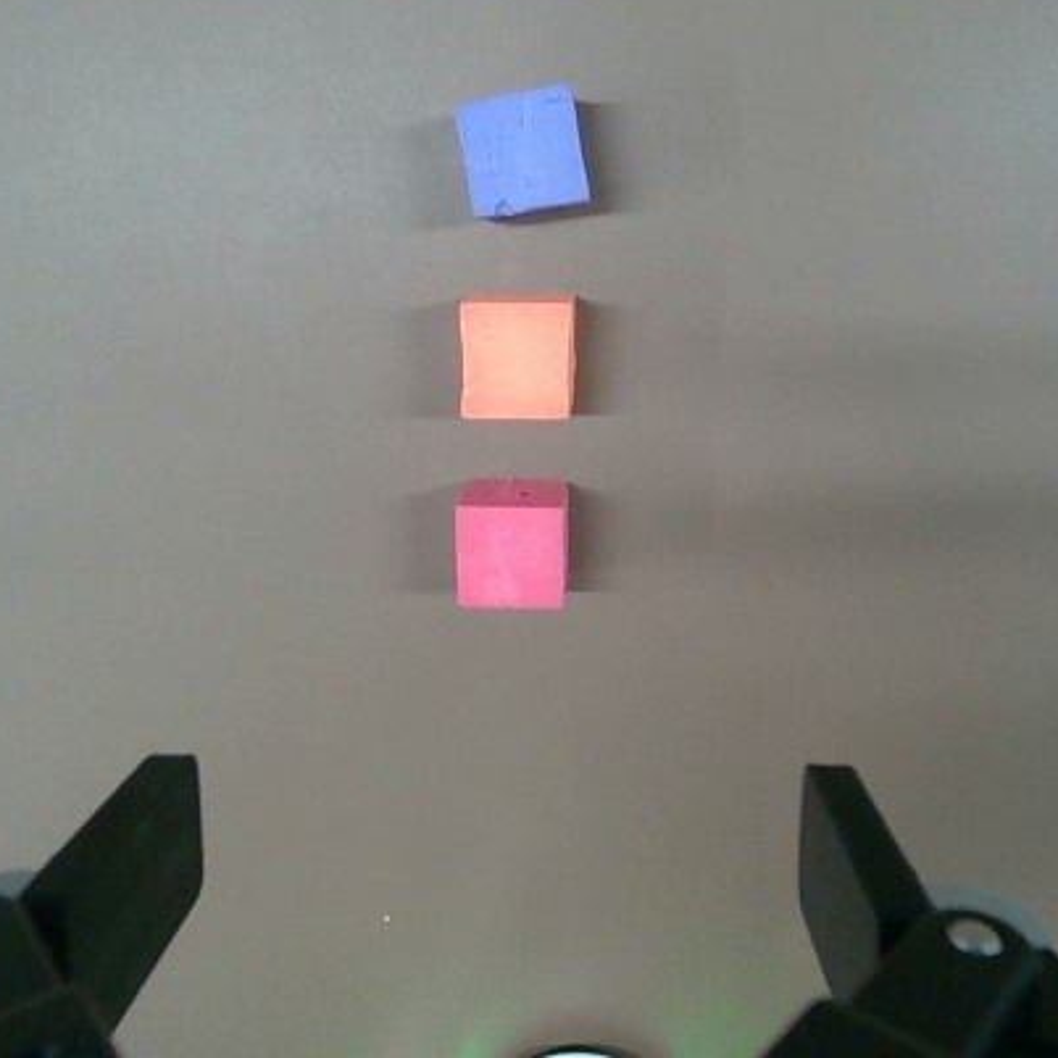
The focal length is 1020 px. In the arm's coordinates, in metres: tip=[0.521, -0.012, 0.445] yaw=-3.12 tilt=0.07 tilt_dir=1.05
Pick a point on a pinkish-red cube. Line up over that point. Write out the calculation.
Pinkish-red cube: at (509, 519)
Spot straight below the gripper: (578, 427)
Error right in the picture ≈ -0.037 m
Error up in the picture ≈ -0.043 m
Picture right, in the arm's axes = (cos(yaw), sin(yaw)) = (cos(-3.12), sin(-3.12)) = (-1.000, -0.022)
Picture up, in the arm's axes = (-sin(yaw), cos(yaw)) = (0.022, -1.000)
Move = error right · picture right + error up · picture up = -0.037 · (-1.000, -0.022) + (-0.043) · (0.022, -1.000) = (0.036, 0.044) m
New position = tip + move = (0.521, -0.012) + (0.036, 0.044) = (0.557, 0.032) m
Length of the move = √(0.036² + 0.044²) = 0.057 m
Lined up to begin with (within 0.02 m)? 0.057 ≥ 0.02, so no
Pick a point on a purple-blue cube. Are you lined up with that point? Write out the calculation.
Purple-blue cube: at (519, 138)
Spot straight below the gripper: (578, 427)
Error right in the picture ≈ -0.025 m
Error up in the picture ≈ 0.161 m
Picture right, in the arm's axes = (cos(yaw), sin(yaw)) = (cos(-3.12), sin(-3.12)) = (-1.000, -0.022)
Picture up, in the arm's axes = (-sin(yaw), cos(yaw)) = (0.022, -1.000)
Move = error right · picture right + error up · picture up = -0.025 · (-1.000, -0.022) + 0.161 · (0.022, -1.000) = (0.029, -0.160) m
New position = tip + move = (0.521, -0.012) + (0.029, -0.160) = (0.550, -0.172) m
Length of the move = √(0.029² + (-0.160)²) = 0.163 m
Lined up (within 0.02 m)? 0.163 ≥ 0.02, so no
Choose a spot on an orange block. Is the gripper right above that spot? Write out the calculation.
Orange block: at (519, 335)
Spot straight below the gripper: (578, 427)
Error right in the picture ≈ -0.028 m
Error up in the picture ≈ 0.059 m
Picture right, in the arm's axes = (cos(yaw), sin(yaw)) = (cos(-3.12), sin(-3.12)) = (-1.000, -0.022)
Picture up, in the arm's axes = (-sin(yaw), cos(yaw)) = (0.022, -1.000)
Move = error right · picture right + error up · picture up = -0.028 · (-1.000, -0.022) + 0.059 · (0.022, -1.000) = (0.029, -0.058) m
New position = tip + move = (0.521, -0.012) + (0.029, -0.058) = (0.550, -0.070) m
Length of the move = √(0.029² + (-0.058)²) = 0.065 m
Lined up (within 0.02 m)? 0.065 ≥ 0.02, so no
